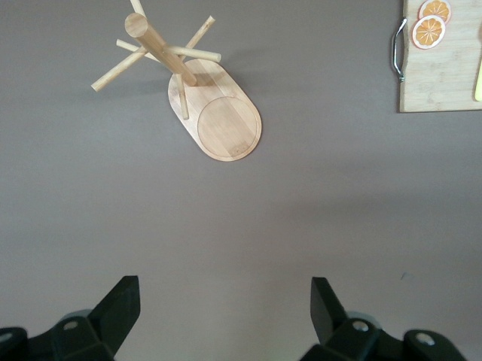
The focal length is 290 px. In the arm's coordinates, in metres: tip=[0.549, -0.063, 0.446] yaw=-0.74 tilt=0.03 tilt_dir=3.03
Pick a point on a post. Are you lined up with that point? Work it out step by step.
Post: pixel (139, 29)
Going straight down, the gripper lands at: (244, 190)
Gap right in the image ≈ -0.096 m
Gap up in the image ≈ 0.208 m
Image right, in the arm's axes = (cos(yaw), sin(yaw)) = (cos(-0.74), sin(-0.74)) = (0.738, -0.674)
Image up, in the arm's axes = (-sin(yaw), cos(yaw)) = (0.674, 0.738)
Move = gap right × image right + gap up × image up = -0.096 × (0.738, -0.674) + 0.208 × (0.674, 0.738) = (0.069, 0.218) m
Goal = tip + move = (0.549, -0.063) + (0.069, 0.218) = (0.618, 0.155) m
Distance to move = √(0.069² + 0.218²) = 0.229 m
Lined up (within 0.02 m)? 0.229 ≥ 0.02, so no
